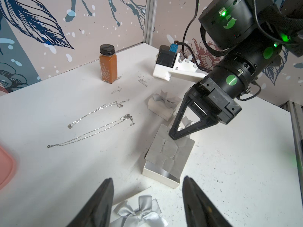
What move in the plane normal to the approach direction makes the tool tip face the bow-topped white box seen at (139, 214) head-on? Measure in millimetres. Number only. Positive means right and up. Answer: (-12, -119)
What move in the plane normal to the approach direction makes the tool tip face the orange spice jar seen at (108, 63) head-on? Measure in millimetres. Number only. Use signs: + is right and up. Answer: (-119, +33)
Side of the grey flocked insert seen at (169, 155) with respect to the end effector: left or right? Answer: right
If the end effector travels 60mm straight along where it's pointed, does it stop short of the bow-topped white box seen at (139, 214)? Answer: No.
